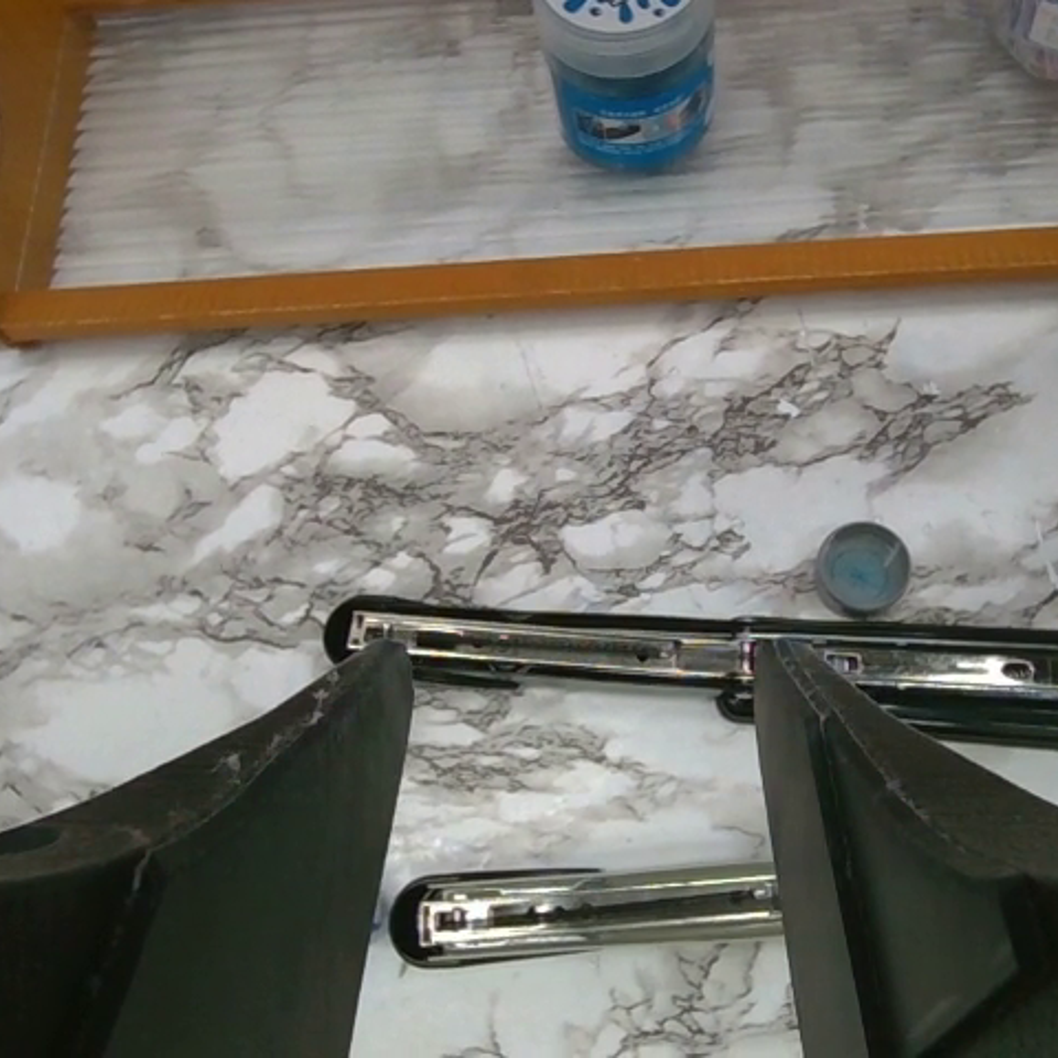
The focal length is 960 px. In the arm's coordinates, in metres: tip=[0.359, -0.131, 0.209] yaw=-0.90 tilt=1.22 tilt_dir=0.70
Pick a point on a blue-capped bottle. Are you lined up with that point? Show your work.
Blue-capped bottle: at (627, 45)
Going straight down, the gripper lands at: (641, 781)
Gap right in the picture: about 0.001 m
Gap up in the picture: about 0.234 m
Picture right, in the arm's axes = (cos(yaw), sin(yaw)) = (cos(-0.90), sin(-0.90)) = (0.622, -0.783)
Picture up, in the arm's axes = (-sin(yaw), cos(yaw)) = (0.783, 0.622)
Move = gap right * picture right + gap up * picture up = 0.001 * (0.622, -0.783) + 0.234 * (0.783, 0.622) = (0.184, 0.145) m
New position = tip + move = (0.359, -0.131) + (0.184, 0.145) = (0.543, 0.014) m
Distance to move = sqrt(0.184^2 + 0.145^2) = 0.234 m
Lined up (within 0.02 m)? 0.234 >= 0.02, so no
